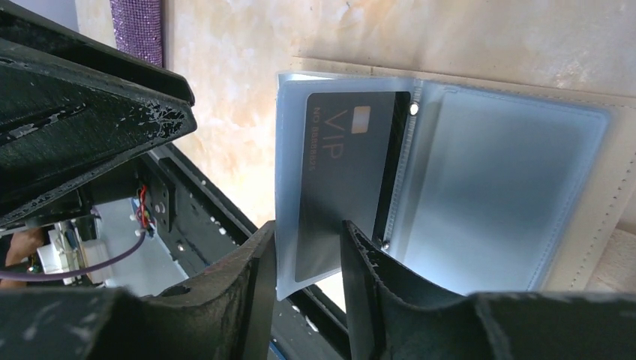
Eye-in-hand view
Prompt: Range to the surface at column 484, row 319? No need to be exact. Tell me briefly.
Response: Looks like 32 mm.

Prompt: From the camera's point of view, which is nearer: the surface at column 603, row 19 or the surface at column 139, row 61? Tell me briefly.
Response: Going with the surface at column 603, row 19.

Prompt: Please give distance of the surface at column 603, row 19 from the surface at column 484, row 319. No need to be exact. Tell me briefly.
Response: About 116 mm apart.

